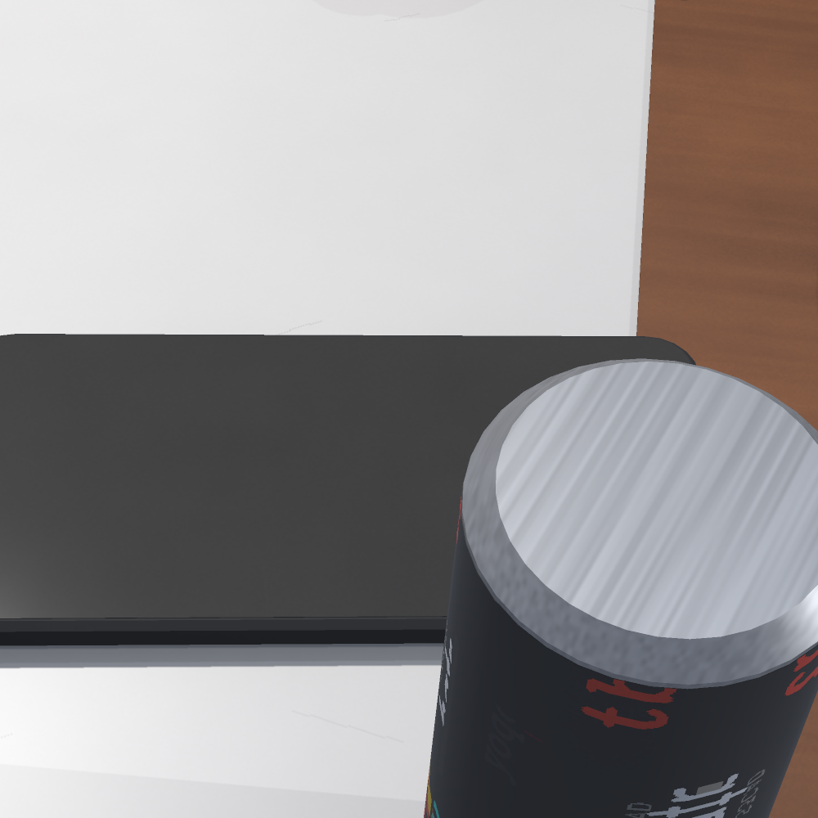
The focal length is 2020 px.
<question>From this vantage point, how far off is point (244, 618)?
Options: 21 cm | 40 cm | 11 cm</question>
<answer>40 cm</answer>
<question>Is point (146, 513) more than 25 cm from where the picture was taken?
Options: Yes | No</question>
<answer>Yes</answer>
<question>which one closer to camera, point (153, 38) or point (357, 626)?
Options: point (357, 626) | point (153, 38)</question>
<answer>point (357, 626)</answer>
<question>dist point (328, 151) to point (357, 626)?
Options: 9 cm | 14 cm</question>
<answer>14 cm</answer>
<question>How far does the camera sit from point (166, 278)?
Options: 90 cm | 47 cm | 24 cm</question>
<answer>47 cm</answer>
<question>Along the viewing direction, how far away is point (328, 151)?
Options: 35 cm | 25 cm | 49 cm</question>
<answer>49 cm</answer>
